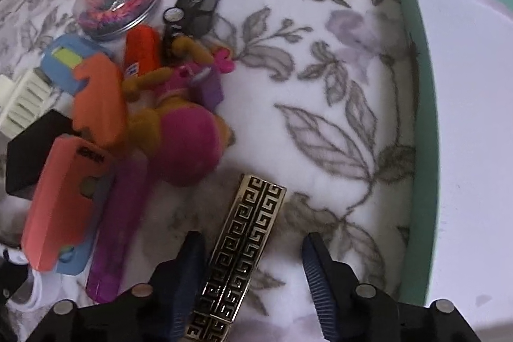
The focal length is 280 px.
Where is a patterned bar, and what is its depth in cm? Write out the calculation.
Location: (249, 223)
Edges: (212, 252), (253, 269)
Size in pixels = sqrt((253 - 212)**2 + (269 - 252)**2) = 44 px
Actual size ~ 2.0 cm
Depth = focal length * actual size / size in pixels = 280 * 2.0 / 44 = 12.7 cm
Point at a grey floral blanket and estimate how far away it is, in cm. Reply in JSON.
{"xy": [318, 106], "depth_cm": 14.5}
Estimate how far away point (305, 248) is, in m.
0.118
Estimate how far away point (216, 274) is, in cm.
11.6
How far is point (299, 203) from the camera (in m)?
0.132
